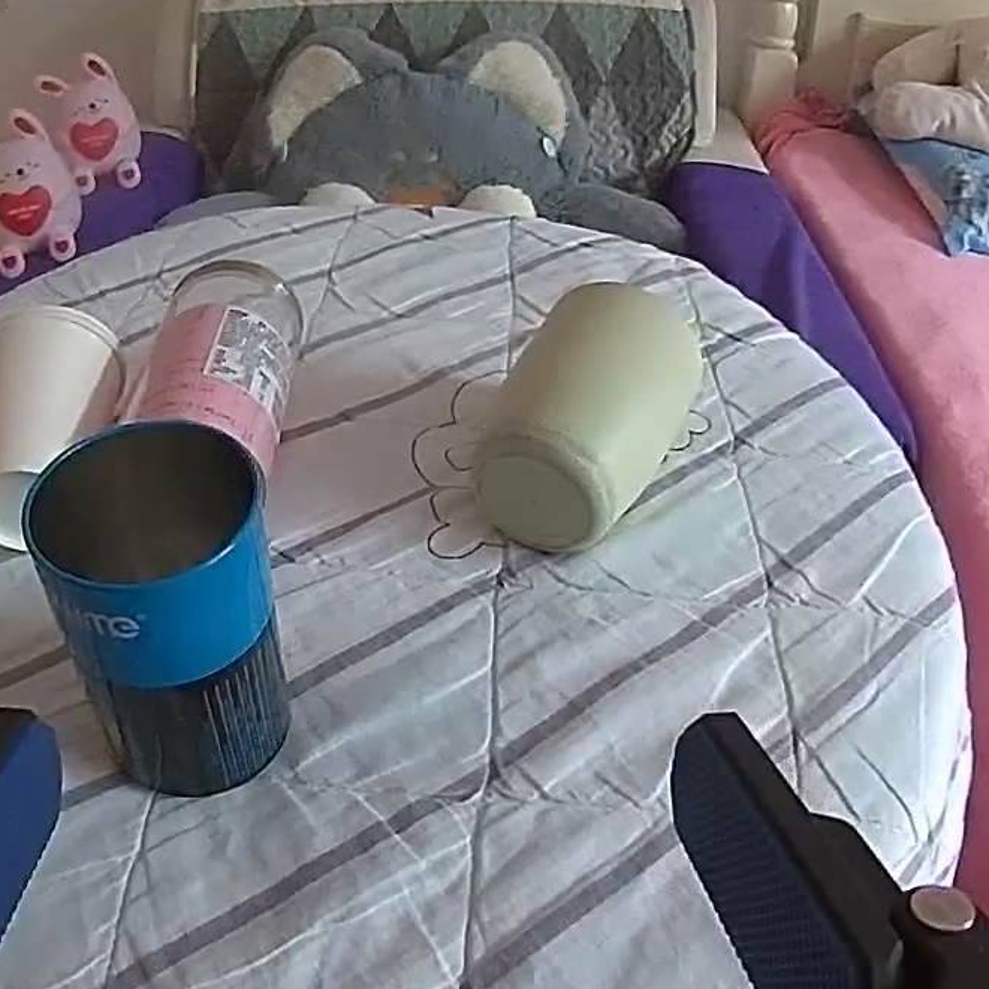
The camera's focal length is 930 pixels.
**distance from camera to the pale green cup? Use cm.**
34.1

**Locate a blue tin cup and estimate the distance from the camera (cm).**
[163, 605], 22.6 cm

